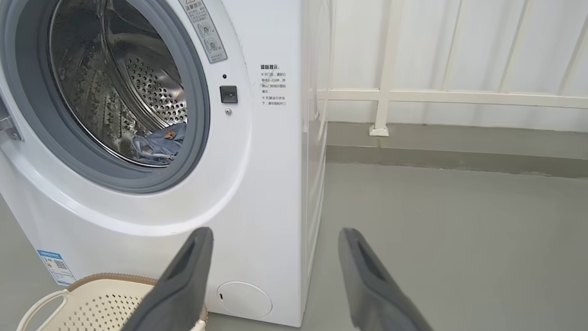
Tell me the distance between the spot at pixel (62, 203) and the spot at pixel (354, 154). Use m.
0.827 m
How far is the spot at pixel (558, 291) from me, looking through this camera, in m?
0.638 m
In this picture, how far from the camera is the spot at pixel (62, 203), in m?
0.503 m
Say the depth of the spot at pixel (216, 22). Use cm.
34.0 cm
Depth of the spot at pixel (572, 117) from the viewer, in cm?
110.0 cm
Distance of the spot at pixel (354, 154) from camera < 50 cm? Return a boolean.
false
